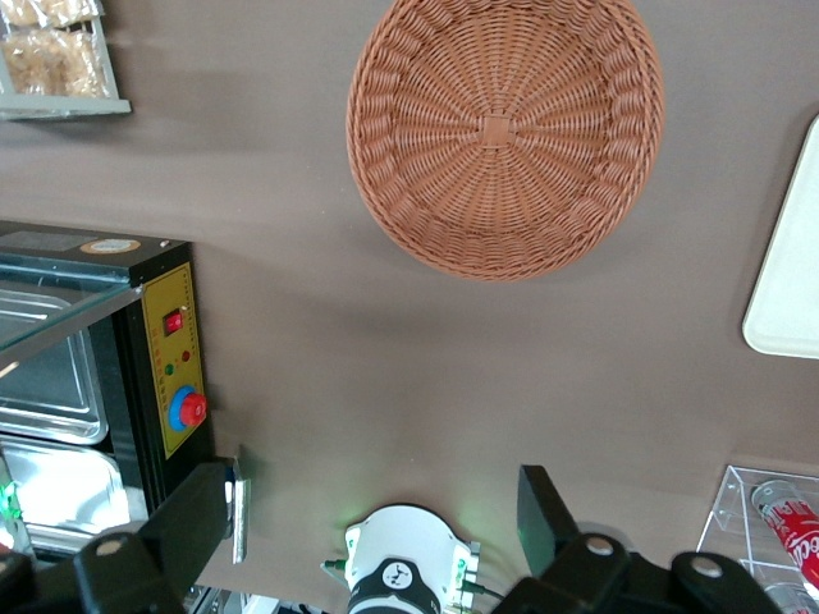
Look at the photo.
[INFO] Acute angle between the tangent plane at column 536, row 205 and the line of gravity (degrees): 90 deg
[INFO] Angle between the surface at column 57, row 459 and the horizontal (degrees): 2 deg
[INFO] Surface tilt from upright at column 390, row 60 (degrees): 31 deg
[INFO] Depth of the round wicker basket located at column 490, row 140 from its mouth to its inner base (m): 0.042 m
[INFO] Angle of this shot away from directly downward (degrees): 24 deg
